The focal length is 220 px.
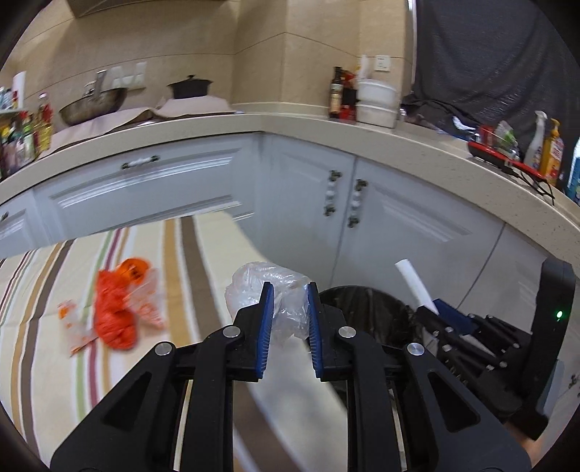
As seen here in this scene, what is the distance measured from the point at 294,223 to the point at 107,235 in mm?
543

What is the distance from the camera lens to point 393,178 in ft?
1.329

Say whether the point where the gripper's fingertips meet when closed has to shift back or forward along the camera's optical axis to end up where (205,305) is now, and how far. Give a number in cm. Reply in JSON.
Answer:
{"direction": "forward", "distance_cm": 10.3}

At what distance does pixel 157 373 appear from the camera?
5.2 centimetres

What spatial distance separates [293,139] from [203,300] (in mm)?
519

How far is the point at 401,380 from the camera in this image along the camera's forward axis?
0.200 feet

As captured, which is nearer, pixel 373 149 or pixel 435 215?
pixel 435 215

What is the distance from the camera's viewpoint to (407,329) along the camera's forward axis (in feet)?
1.339

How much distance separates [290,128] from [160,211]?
0.472 m

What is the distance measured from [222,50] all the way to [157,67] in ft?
1.228

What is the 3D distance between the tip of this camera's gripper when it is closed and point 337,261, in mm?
500

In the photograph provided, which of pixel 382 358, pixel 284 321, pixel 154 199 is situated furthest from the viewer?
pixel 154 199

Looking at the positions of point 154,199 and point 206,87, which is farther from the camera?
point 206,87

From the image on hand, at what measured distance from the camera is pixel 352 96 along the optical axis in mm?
794

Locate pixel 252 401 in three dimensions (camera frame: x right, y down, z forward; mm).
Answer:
(-33, 139, 148)

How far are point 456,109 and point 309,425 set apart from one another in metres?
1.037

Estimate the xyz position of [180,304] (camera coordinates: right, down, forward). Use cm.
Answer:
(-12.9, 8.0, 22.9)

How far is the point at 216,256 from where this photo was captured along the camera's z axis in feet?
1.024

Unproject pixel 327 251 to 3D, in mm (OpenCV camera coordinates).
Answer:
(103, 46, 634)

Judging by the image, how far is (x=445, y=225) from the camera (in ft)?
1.121

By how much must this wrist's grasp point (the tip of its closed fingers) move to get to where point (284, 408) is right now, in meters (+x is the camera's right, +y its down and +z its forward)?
(-0.006, 0.109, 0.014)

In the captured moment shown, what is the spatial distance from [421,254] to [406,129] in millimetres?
667

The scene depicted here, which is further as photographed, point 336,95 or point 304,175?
point 336,95

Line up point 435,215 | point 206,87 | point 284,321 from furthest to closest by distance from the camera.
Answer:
point 206,87 → point 435,215 → point 284,321

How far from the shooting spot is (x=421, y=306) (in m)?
0.181

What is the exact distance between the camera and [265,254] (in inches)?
38.38

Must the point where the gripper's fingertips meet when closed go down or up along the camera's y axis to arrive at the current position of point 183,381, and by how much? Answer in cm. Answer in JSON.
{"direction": "down", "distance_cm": 2.0}
